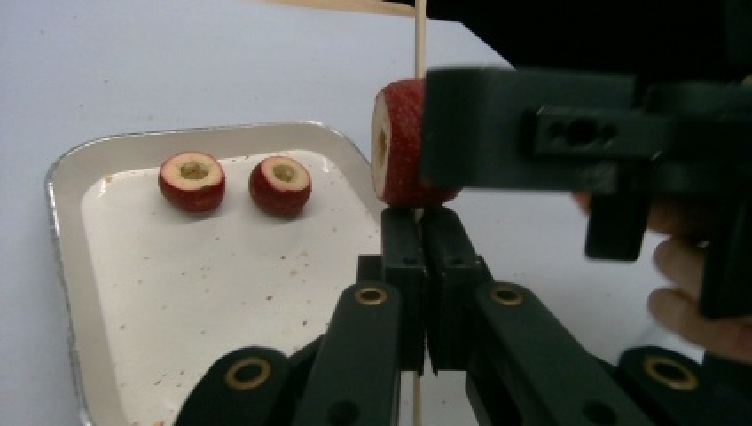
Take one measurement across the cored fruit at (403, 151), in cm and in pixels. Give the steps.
True size: about 3.0 cm
Edges: (385, 88), (420, 207)
Apparent size = sqrt((420 - 385)^2 + (207 - 88)^2) = 124 px
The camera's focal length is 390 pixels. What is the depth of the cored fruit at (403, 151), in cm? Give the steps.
Depth = focal length * true size / apparent size = 390 * 3.0 / 124 = 9.4 cm
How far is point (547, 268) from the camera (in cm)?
24.9
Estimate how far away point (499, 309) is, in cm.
6.6
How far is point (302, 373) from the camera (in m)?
0.06
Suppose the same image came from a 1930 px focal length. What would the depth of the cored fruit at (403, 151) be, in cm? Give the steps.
Depth = focal length * true size / apparent size = 1930 * 3.0 / 124 = 46.7 cm
